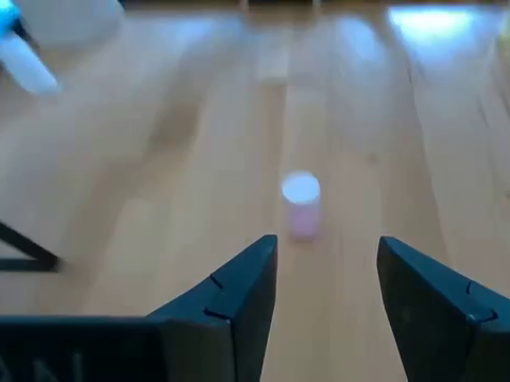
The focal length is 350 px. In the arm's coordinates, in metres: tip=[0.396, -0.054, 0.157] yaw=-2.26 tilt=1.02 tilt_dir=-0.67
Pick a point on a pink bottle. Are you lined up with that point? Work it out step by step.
Pink bottle: pixel (301, 204)
Spot straight below the gripper: (321, 367)
Error right in the picture ~ -0.012 m
Error up in the picture ~ 0.090 m
Picture right, in the arm's axes = (cos(yaw), sin(yaw)) = (cos(-2.26), sin(-2.26)) = (-0.636, -0.772)
Picture up, in the arm's axes = (-sin(yaw), cos(yaw)) = (0.772, -0.636)
Move = error right * picture right + error up * picture up = -0.012 * (-0.636, -0.772) + 0.090 * (0.772, -0.636) = (0.077, -0.048) m
Target = tip + move = (0.396, -0.054) + (0.077, -0.048) = (0.473, -0.102) m
Distance to move = sqrt(0.077**2 + (-0.048)**2) = 0.091 m
Lined up (within 0.02 m)? 0.091 >= 0.02, so no
